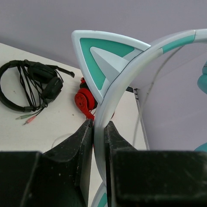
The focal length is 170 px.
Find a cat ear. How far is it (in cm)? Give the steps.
Position in the image: (100, 52)
Edge pixels: (74, 31), (121, 71)
Size in the image = sqrt((121 - 74)**2 + (71 - 31)**2) = 62 px
Physical size ~ 4.1 cm
Distance = focal length * physical size / size in the image = 170 * 4.1 / 62 = 11.2 cm
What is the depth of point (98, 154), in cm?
13.0
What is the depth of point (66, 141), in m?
0.097
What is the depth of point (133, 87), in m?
0.966
